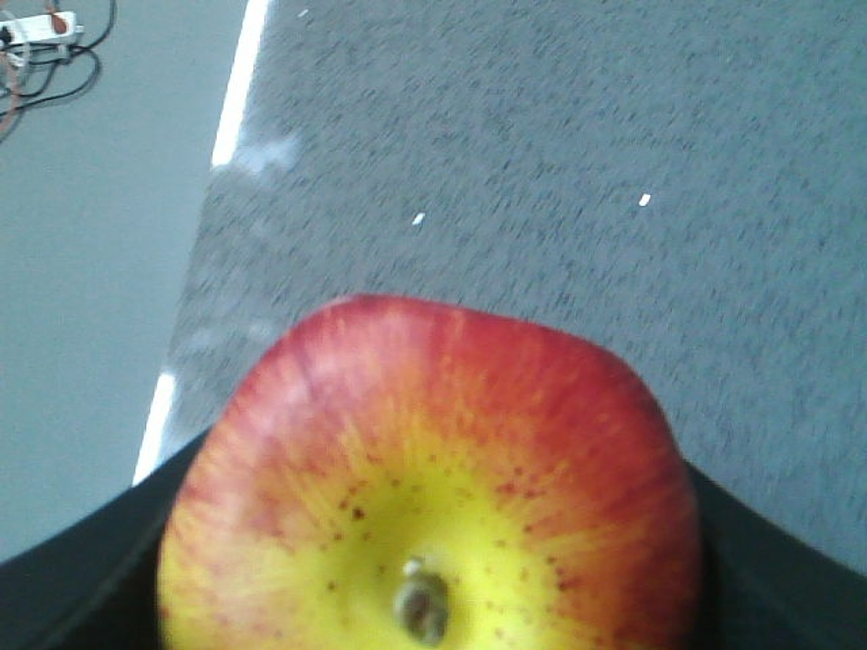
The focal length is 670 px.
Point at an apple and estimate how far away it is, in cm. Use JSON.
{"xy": [447, 477], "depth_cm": 7.6}
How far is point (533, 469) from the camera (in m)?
0.075
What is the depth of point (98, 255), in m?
1.379
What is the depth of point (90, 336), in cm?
129.7
